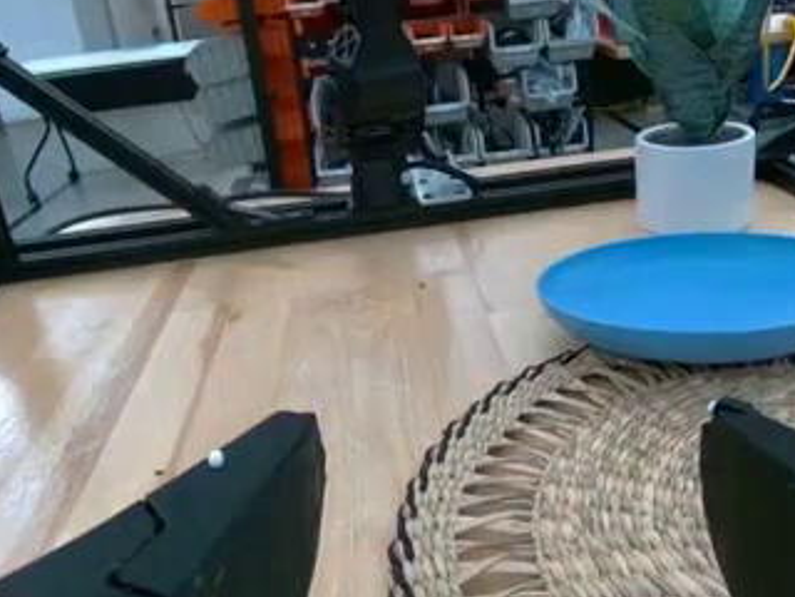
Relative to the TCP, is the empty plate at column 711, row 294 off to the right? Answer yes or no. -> yes
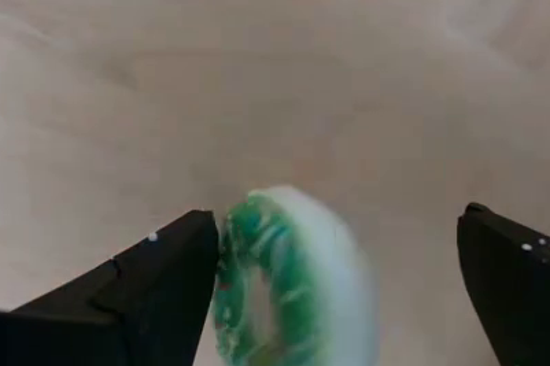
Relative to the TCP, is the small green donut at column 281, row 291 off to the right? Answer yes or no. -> no
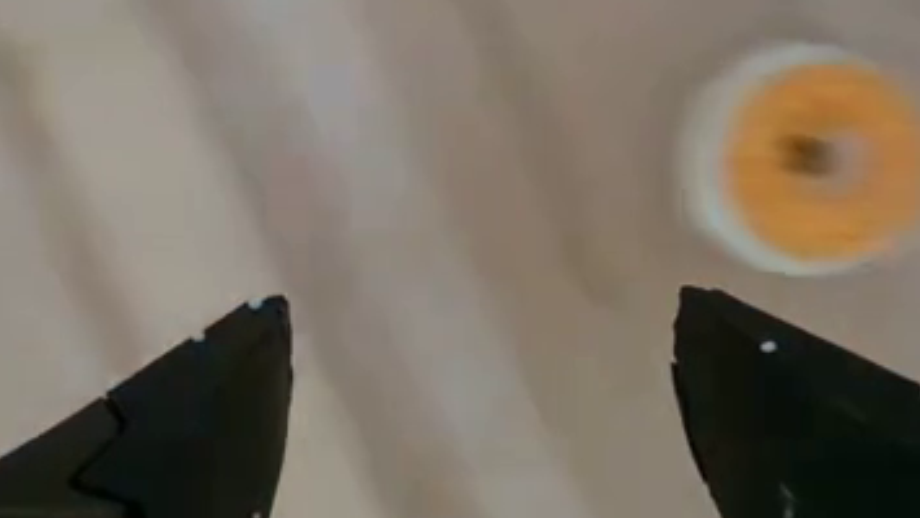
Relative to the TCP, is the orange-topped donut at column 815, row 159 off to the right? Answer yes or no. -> yes
